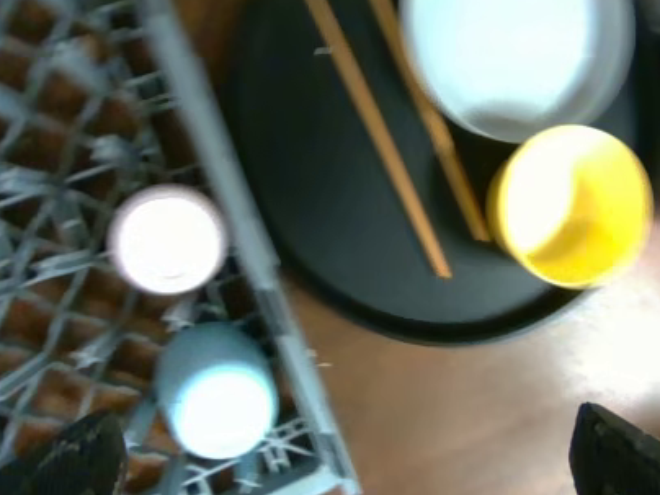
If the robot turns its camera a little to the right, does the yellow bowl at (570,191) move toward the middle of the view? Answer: yes
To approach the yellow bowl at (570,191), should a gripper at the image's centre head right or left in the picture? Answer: right
